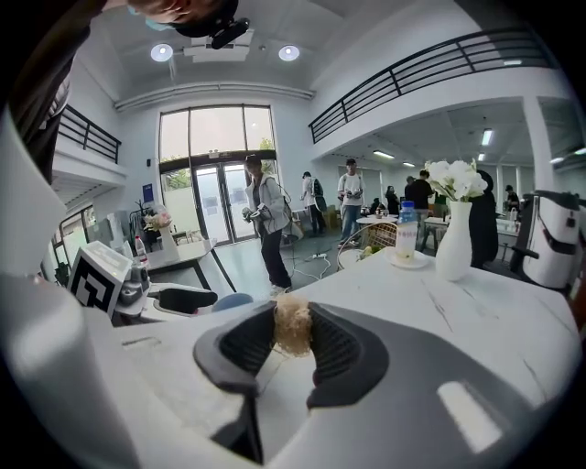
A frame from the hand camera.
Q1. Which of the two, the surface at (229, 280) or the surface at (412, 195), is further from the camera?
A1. The surface at (412, 195).

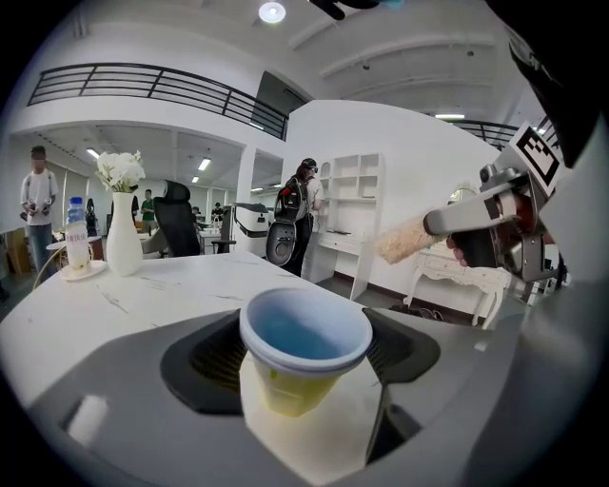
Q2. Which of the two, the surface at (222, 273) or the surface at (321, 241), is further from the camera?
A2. The surface at (321, 241).

